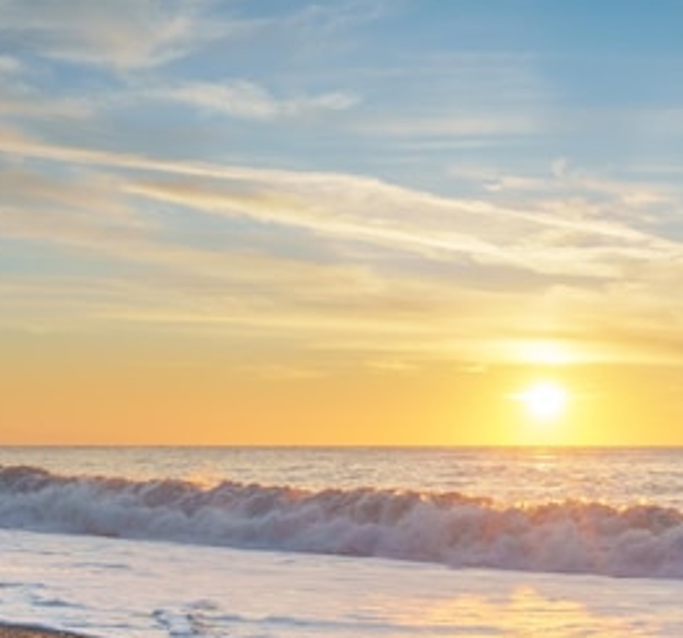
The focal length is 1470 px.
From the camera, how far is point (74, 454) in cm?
7363

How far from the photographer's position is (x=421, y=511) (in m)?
19.1

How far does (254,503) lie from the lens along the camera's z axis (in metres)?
21.5

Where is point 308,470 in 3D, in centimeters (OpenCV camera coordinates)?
(-117, 546, 5259)

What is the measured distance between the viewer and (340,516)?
20006 mm

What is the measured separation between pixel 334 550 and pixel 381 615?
803 centimetres

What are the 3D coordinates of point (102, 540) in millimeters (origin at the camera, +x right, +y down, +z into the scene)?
(-3366, 3126, 20503)

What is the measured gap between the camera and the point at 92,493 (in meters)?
23.7

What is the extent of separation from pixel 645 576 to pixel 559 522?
6.23ft

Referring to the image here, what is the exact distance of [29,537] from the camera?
20319 millimetres

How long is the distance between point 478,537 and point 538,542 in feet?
3.45

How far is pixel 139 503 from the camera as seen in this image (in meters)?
22.7

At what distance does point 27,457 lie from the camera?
225 ft

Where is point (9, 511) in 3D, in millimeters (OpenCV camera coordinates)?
(-5313, 3088, 23303)

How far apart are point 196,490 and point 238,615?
1195 cm

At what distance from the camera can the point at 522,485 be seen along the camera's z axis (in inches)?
1473

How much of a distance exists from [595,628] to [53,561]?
24.7 feet
